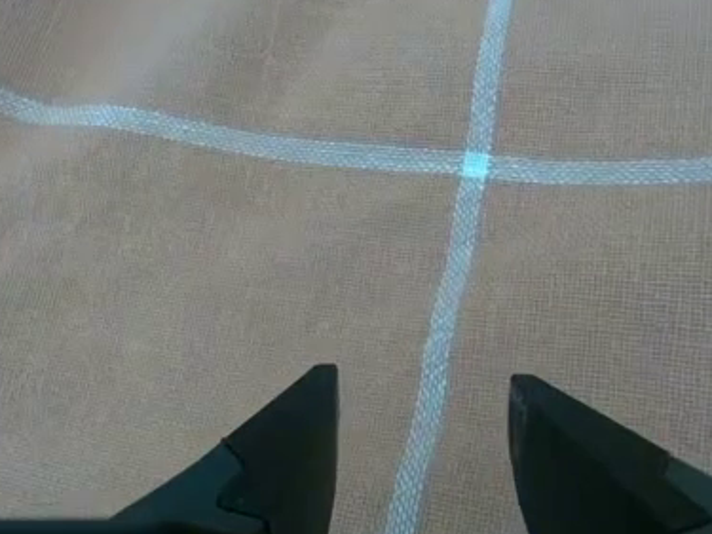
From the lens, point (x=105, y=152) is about 18 cm away.
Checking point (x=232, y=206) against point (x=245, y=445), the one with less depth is point (x=245, y=445).
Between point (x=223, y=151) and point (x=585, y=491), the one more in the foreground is point (x=585, y=491).
